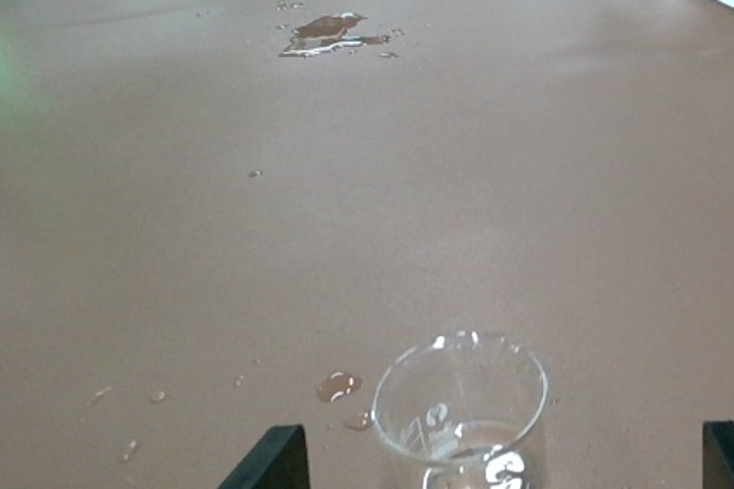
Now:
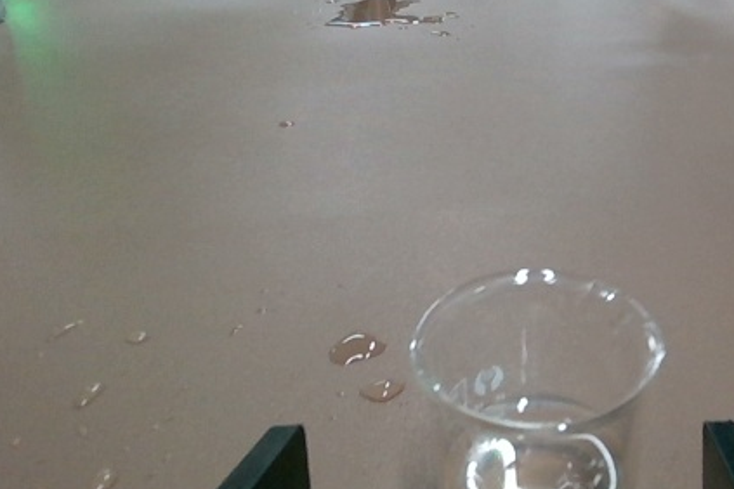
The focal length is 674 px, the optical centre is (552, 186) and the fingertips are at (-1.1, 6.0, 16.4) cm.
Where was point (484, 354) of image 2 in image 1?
[431, 397]
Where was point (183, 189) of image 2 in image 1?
[172, 252]
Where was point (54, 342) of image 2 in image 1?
[91, 408]
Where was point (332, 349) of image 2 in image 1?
[318, 388]
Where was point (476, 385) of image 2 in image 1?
[427, 419]
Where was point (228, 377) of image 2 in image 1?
[238, 422]
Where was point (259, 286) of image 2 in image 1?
[252, 339]
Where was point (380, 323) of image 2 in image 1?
[356, 361]
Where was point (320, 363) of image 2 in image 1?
[310, 402]
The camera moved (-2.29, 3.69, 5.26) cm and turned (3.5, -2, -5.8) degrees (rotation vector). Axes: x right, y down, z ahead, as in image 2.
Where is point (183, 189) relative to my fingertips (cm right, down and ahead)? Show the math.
Same point in image 1: (172, 252)
Lens distortion: small
With the camera's turn undone = (172, 252) rotated by (-3.5, 2, 5.8) degrees = (194, 255)
Disparity in y = 255 − 189 = 66 px
Pixels from centre = 255 − 186 = 69 px
Depth = (focal length × move down − pixels from centre × move ahead) ÷ disparity = (674 × 3.69 − 69 × 5.26) ÷ 66 = (2487.06 − 362.94) ÷ 66 = 2124.12 ÷ 66 = 32.2 cm
Right of the camera ≈ -17.8 cm
Down from the camera ≈ 0.2 cm
Offset = (right, down, depth) − fingertips = (-17.8, 0.2, 32.2) − (-1.1, 6.0, 16.4) = (-16.7, -5.8, 15.8) cm
Between the fingers? no
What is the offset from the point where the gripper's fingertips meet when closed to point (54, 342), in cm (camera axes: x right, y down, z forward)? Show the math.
Same point in image 1: (91, 408)
Lens distortion: small
With the camera's turn undone = (91, 408) rotated by (-3.5, 2, 5.8) degrees = (94, 402)
Disparity in y = 402 − 342 = 60 px
Pixels from centre = 402 − 186 = 216 px
Depth = (focal length × move down − pixels from centre × move ahead) ÷ disparity = (674 × 3.69 − 216 × 5.26) ÷ 60 = (2487.06 − 1136.16) ÷ 60 = 1350.9 ÷ 60 = 22.5 cm
Right of the camera ≈ -16.8 cm
Down from the camera ≈ 5.3 cm
Offset = (right, down, depth) − fingertips = (-16.8, 5.3, 22.5) − (-1.1, 6.0, 16.4) = (-15.7, -0.7, 6.1) cm
Between the fingers? no
